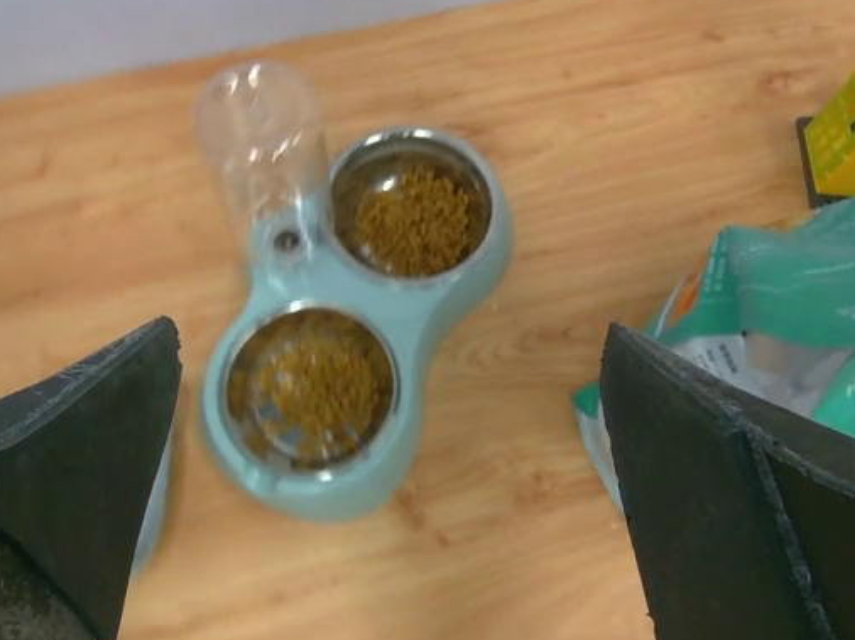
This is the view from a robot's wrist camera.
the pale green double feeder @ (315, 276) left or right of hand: left
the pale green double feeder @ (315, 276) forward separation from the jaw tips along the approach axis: 23 cm
